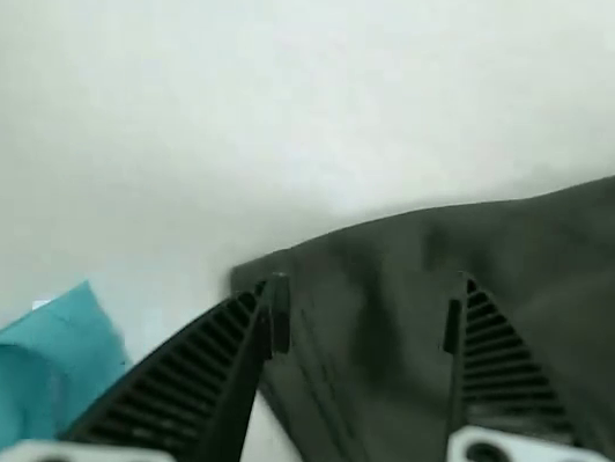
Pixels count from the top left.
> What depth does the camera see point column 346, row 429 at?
The range from the camera to point column 346, row 429 is 0.177 m.
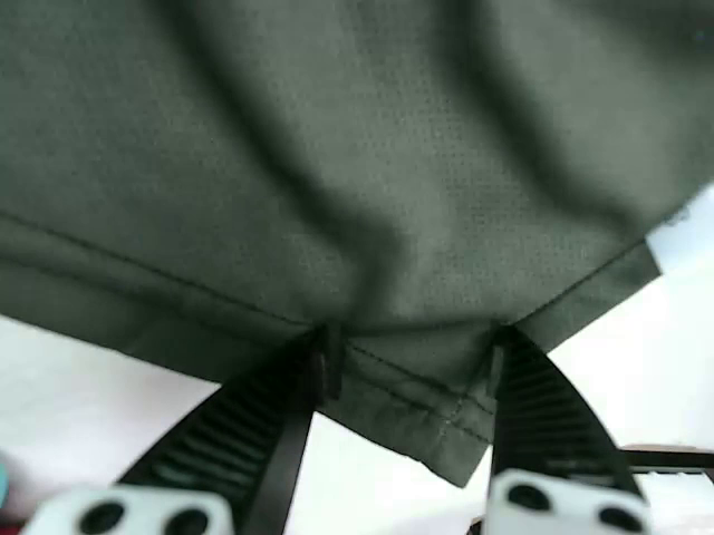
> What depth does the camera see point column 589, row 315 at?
The range from the camera to point column 589, row 315 is 0.131 m.
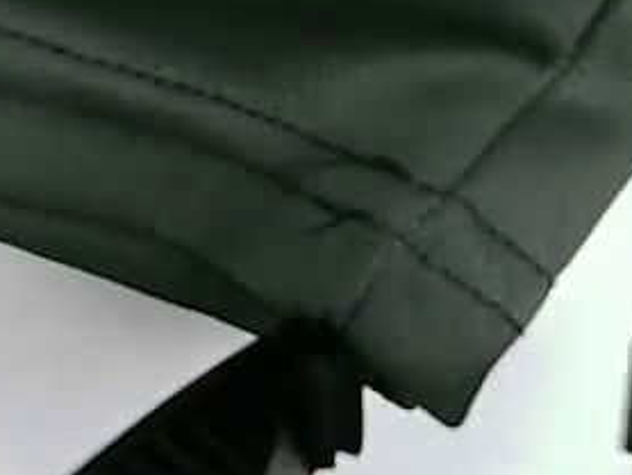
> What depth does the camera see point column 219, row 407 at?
The range from the camera to point column 219, row 407 is 0.110 m.
